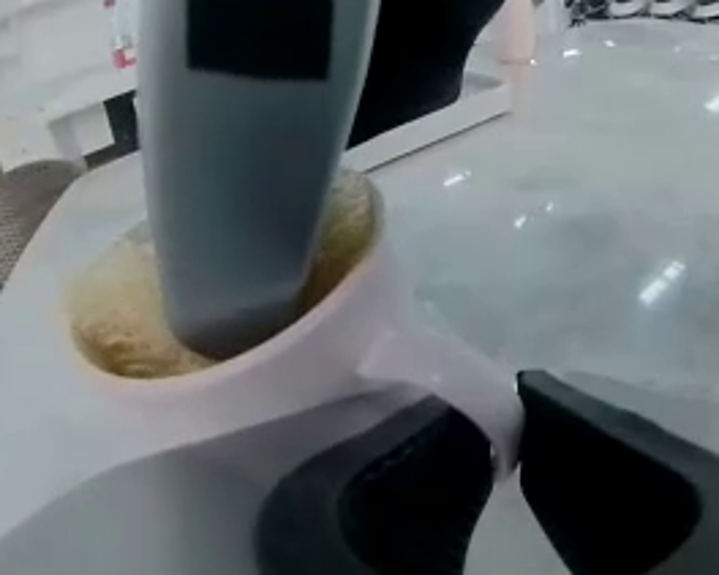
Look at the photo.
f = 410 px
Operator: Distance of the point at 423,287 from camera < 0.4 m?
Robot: yes
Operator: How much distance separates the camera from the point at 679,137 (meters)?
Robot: 0.241 m
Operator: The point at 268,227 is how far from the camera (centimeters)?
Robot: 8.4 cm
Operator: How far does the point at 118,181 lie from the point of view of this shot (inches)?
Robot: 17.0 in
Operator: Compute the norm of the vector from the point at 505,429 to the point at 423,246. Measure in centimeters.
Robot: 16.0 cm
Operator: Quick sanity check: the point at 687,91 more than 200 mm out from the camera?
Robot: yes
